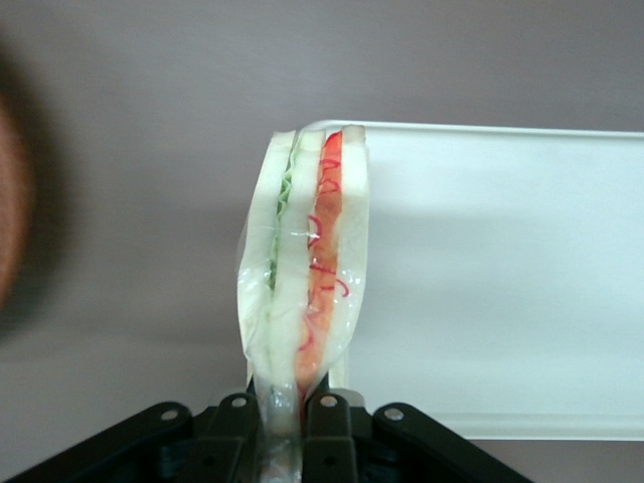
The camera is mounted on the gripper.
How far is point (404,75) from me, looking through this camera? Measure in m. 0.28 metres.
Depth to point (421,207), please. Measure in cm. 30 centimetres.
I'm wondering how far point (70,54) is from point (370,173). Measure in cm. 22 centimetres.
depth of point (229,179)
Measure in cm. 29 centimetres.
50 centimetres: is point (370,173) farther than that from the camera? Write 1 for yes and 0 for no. 0
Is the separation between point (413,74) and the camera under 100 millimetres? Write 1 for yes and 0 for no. 0
